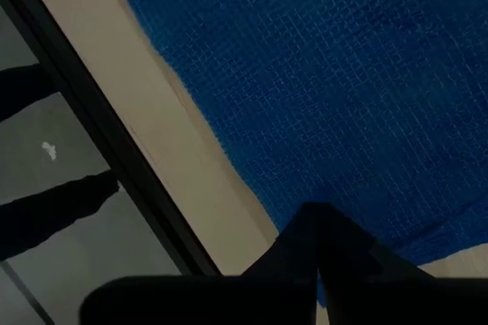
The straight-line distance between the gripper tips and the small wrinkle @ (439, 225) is 0.043 metres.
